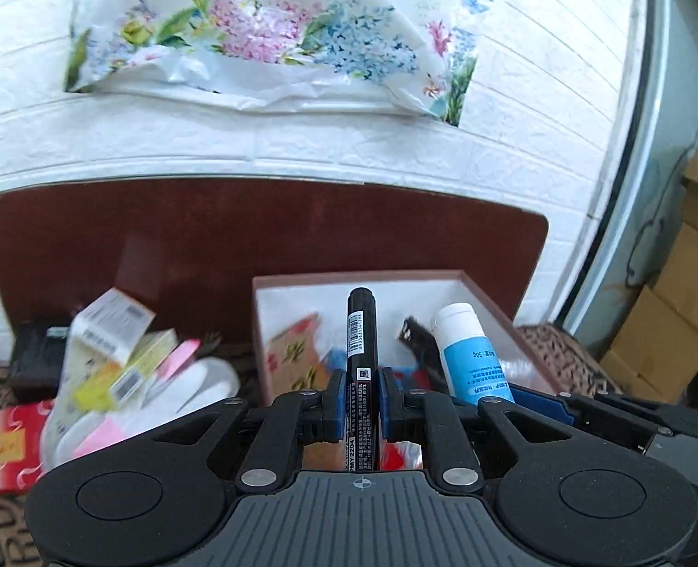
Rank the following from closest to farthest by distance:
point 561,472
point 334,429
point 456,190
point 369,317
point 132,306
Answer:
point 561,472 → point 334,429 → point 369,317 → point 132,306 → point 456,190

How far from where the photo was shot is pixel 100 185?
0.28 metres

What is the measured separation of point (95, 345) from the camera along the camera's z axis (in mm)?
251

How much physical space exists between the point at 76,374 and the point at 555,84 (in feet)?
2.56

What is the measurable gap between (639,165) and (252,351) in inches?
36.03

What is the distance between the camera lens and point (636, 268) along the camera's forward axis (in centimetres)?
83.7

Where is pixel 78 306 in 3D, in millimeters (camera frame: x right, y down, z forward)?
(-341, 25, 332)

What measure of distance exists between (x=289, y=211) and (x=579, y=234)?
65.1 centimetres

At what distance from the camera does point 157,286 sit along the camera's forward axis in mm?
365

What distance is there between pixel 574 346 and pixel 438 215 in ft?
1.40

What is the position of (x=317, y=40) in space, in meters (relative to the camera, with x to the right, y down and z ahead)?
(-0.033, -0.243, 0.279)

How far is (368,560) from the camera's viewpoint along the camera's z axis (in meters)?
0.04

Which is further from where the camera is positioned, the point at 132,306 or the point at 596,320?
the point at 596,320

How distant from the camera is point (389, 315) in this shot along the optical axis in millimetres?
484

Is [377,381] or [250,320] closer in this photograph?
[377,381]

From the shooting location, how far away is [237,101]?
30.2cm

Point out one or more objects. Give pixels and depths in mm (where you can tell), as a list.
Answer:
- black marker pen [361, 333]: 159 mm
- red packet [10, 443]
- white bag [61, 393]
- dark brown board [263, 232]: 378 mm
- tube [465, 346]

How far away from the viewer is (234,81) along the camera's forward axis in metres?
0.29
